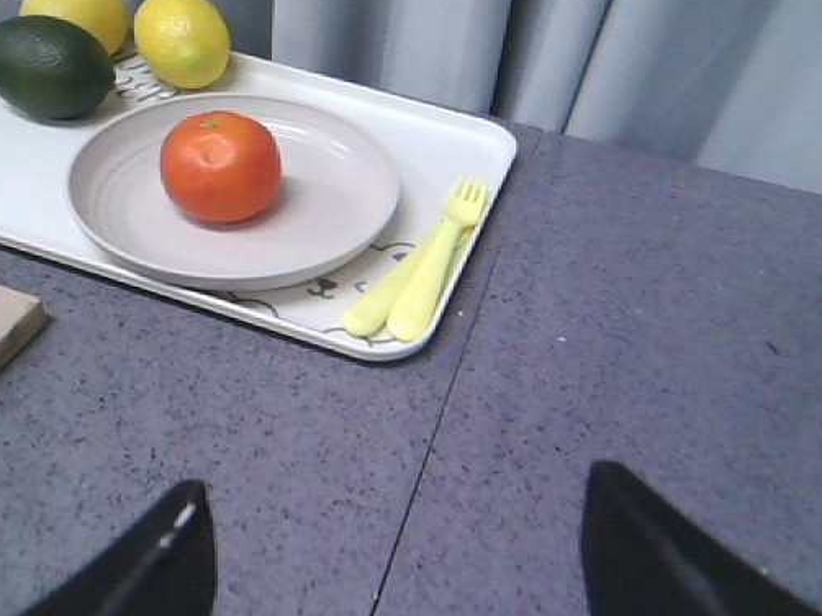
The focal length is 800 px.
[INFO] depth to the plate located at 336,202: 0.52 m
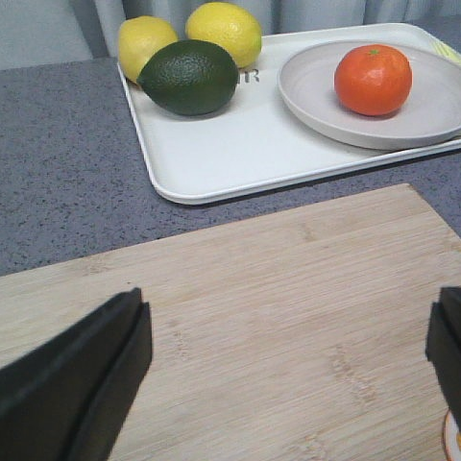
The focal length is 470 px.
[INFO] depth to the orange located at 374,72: 0.42 m
